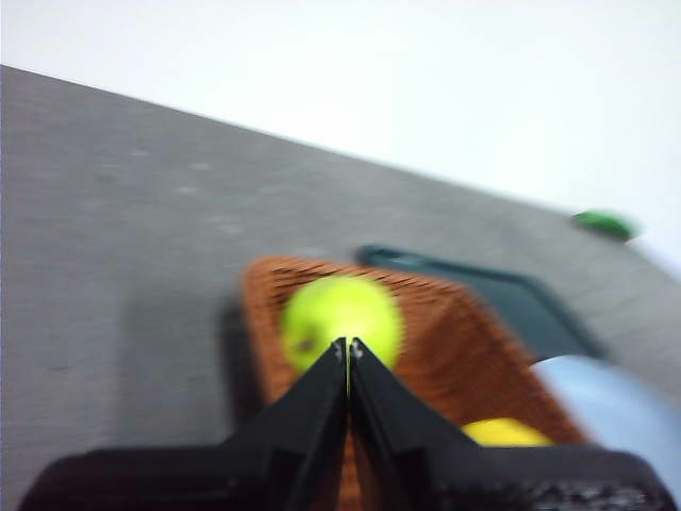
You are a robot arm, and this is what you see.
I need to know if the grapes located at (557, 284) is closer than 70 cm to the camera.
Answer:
Not in this picture.
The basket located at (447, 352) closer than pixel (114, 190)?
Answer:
Yes.
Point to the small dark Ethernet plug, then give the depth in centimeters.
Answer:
Not in the image.
